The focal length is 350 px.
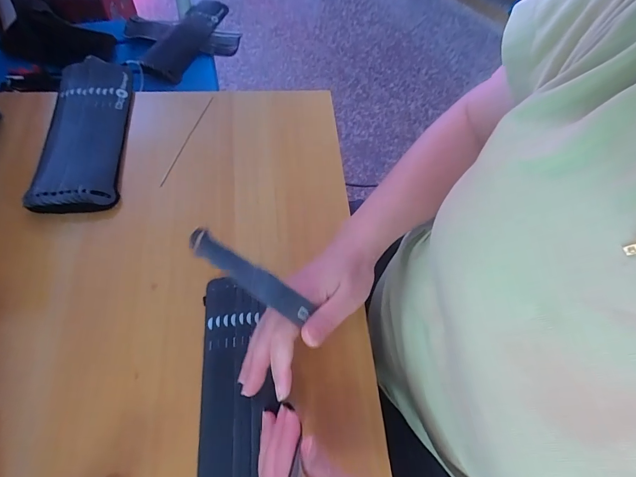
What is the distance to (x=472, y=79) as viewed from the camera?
5.509ft

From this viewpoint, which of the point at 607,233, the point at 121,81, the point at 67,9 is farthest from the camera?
the point at 67,9

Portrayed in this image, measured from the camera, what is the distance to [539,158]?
0.208m

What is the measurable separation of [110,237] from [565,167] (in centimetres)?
39.8

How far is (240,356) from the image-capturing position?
12.55 inches

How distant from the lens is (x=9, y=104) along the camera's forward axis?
1.432 ft

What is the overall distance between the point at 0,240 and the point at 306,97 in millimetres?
399

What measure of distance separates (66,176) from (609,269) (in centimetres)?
45.9

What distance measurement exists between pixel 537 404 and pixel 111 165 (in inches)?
16.74

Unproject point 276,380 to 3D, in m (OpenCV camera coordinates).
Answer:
(-0.031, 0.101, 0.250)

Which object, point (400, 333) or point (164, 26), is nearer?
point (400, 333)

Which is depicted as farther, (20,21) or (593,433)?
(20,21)

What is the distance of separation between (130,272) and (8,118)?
0.303 metres

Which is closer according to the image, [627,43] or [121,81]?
[627,43]

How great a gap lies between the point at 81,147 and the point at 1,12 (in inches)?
23.92

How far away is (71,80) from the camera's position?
1.398ft

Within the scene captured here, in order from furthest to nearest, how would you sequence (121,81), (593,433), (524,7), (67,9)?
(67,9), (121,81), (524,7), (593,433)

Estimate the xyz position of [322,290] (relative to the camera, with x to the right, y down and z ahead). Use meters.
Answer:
(0.002, 0.041, 0.277)

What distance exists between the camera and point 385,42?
1.720 metres

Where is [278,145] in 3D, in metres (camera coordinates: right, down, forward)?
(-0.054, -0.124, 0.458)

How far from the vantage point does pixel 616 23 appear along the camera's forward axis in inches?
7.66

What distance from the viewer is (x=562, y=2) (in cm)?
24.7

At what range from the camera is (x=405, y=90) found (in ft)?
4.691
